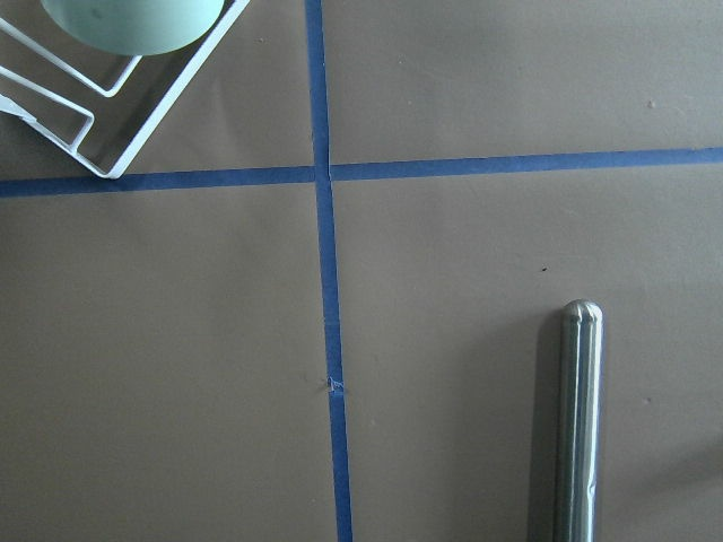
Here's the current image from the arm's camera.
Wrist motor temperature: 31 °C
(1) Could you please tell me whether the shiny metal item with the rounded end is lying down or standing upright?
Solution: It is lying down on the surface.
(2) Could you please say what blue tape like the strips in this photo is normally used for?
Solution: It is normally used for marking out or masking off areas.
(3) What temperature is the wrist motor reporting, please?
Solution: It is reporting 31 °C.
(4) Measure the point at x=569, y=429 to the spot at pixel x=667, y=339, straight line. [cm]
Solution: About 8.9 cm.
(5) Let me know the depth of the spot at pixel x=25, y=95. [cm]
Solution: About 30.0 cm.
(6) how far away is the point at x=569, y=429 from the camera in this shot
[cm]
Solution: About 33.2 cm.
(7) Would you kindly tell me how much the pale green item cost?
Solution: Sorry, I can't tell its price from the photo.
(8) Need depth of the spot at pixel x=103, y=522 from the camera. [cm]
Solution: About 33.3 cm.
